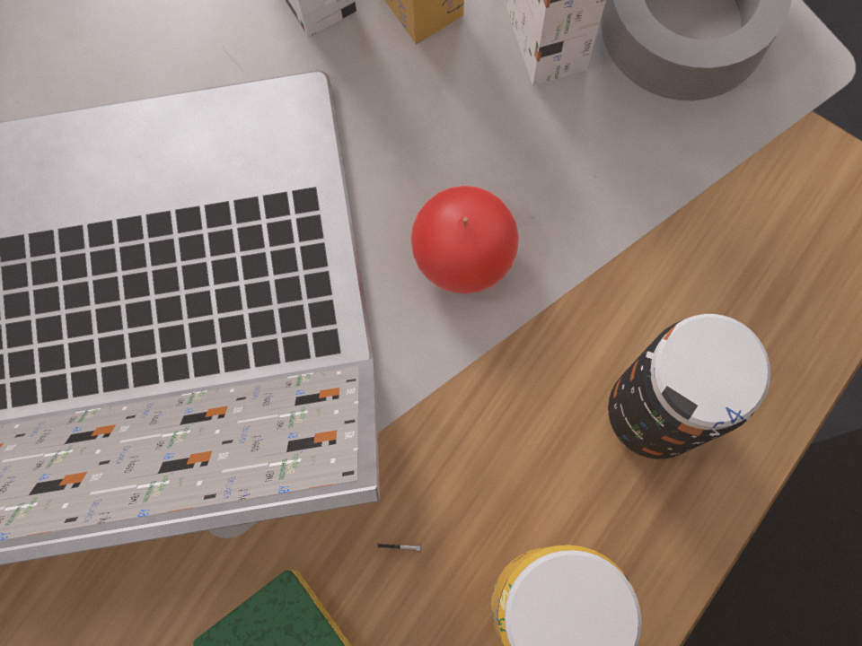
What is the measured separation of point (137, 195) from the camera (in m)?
0.68

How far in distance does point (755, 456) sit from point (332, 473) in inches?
11.38

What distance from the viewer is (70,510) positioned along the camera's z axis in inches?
19.54

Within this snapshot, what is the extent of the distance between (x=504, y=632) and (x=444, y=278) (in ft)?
0.70

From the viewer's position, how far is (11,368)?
0.65 meters

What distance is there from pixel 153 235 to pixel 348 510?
0.704ft

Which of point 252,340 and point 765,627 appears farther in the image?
point 765,627

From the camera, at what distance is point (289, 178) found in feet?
2.22

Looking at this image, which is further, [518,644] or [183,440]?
[183,440]

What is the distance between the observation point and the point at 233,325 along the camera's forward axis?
0.65 meters

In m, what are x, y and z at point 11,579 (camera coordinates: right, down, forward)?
(-0.256, 0.156, 0.635)

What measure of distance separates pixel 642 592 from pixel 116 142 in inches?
17.29

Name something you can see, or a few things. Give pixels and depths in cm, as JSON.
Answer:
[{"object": "bolt", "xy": [401, 546], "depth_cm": 63.1}]

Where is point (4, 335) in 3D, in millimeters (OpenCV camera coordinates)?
(-268, 8, 656)

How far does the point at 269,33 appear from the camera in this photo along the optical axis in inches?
28.01

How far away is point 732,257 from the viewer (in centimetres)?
67.1

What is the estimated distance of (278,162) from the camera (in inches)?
26.69

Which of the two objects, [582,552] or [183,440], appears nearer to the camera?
[582,552]
